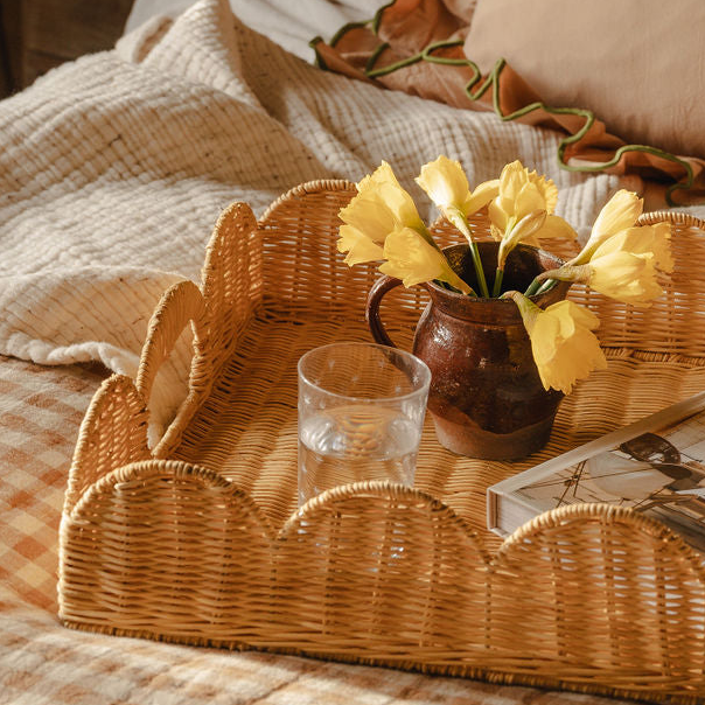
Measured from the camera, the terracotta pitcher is 1.64 metres away.
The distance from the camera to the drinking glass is 1.62 metres.
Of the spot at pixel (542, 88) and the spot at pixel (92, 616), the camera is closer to the spot at pixel (92, 616).
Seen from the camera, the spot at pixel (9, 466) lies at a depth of 1.68 metres.
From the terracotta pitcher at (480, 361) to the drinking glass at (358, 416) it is 0.08 metres.
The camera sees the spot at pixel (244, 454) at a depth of 1.68 metres.
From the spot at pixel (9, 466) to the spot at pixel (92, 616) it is 0.14 metres.
